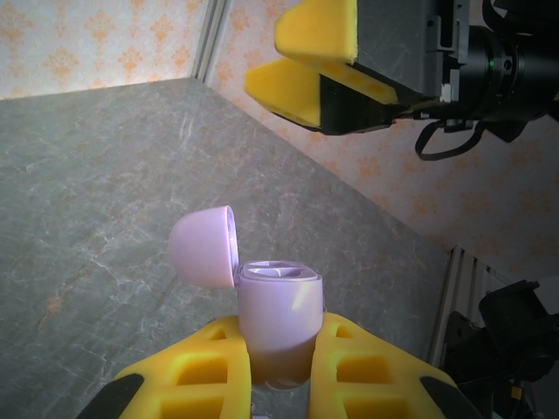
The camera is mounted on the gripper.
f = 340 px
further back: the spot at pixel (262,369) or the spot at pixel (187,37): the spot at pixel (187,37)
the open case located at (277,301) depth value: 73 millimeters
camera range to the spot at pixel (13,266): 340 millimeters
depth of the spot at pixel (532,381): 383 millimeters
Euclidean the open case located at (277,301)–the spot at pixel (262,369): 16 millimeters
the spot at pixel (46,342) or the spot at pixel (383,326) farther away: the spot at pixel (383,326)
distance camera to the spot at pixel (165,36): 724 millimeters
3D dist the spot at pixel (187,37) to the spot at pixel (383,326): 723 millimeters
